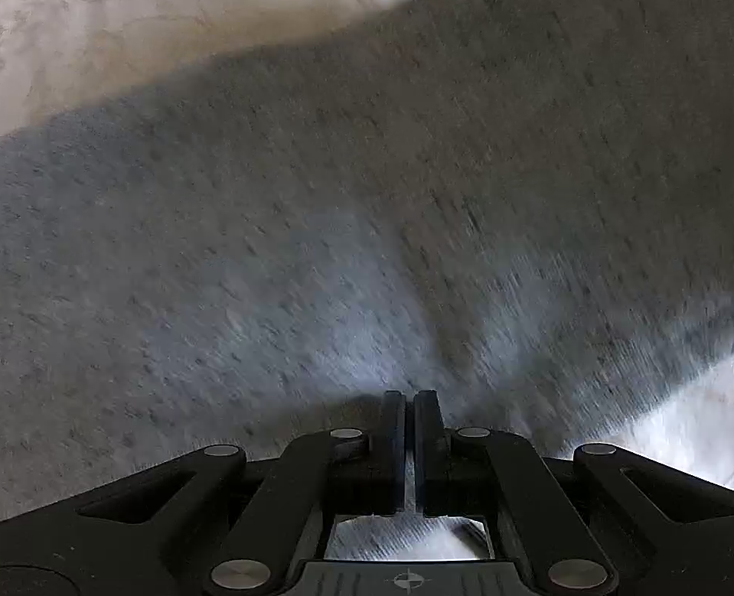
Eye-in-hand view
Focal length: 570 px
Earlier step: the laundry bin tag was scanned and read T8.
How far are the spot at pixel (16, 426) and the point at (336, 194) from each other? around 0.122 metres
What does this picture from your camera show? It shows my black two-fingered gripper up close to a grey speckled cloth that lies over a paler surface.
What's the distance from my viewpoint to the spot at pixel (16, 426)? around 0.146 metres
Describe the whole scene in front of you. A grey, dark-flecked piece of fabric fills most of the view, with a few soft folds near the middle. Paler surfaces show past it at the upper left and lower right. My black gripper is at the bottom, with its two fingers close together at the cloth.
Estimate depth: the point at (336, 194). around 0.168 metres
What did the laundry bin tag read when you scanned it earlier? The laundry bin tag read T8.
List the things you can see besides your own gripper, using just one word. Fabric
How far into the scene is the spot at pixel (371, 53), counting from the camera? around 0.187 metres
